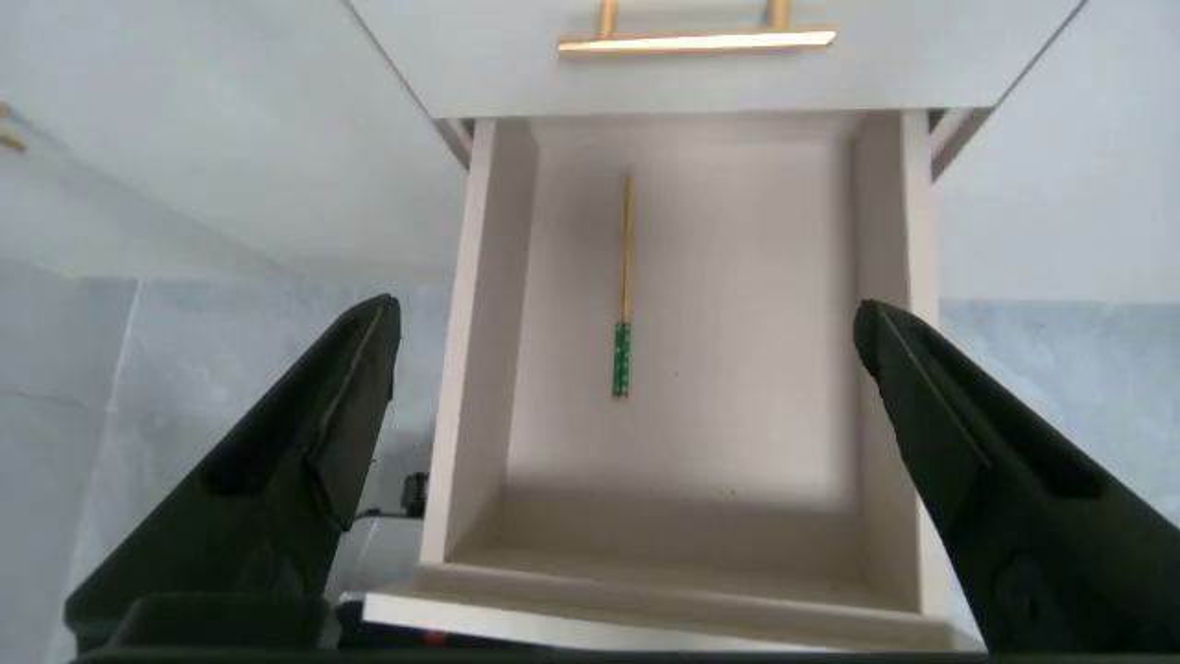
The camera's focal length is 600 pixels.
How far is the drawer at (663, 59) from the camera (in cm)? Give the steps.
Real size ≈ 39.5 cm
Opposite edges: (391, 59), (1031, 59)
Apparent size = 1031 − 391 = 640 px
Depth = focal length × real size ÷ apparent size = 600 × 39.5 ÷ 640 = 37.0 cm
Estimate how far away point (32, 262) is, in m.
0.917
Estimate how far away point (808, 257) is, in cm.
60.5
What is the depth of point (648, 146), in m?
0.628
